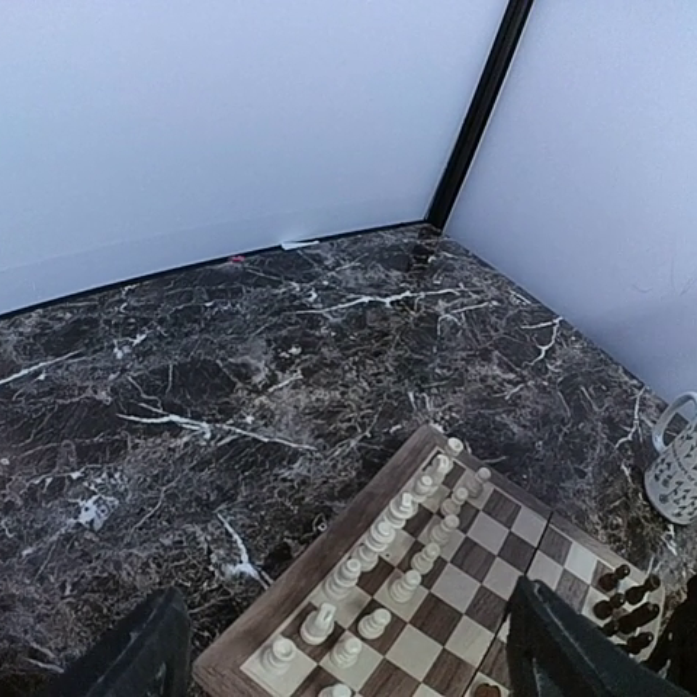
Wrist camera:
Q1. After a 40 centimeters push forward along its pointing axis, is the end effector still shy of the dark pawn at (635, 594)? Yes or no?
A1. No.

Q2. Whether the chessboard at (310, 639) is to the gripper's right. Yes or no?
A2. No.

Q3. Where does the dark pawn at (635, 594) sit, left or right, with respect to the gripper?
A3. Right.

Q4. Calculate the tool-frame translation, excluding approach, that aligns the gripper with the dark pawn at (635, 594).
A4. Right: 0.245 meters, down: 0.234 meters.

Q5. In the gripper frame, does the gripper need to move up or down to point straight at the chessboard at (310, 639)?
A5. Down.

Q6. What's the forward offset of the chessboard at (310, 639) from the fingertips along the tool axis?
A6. 0.110 meters.

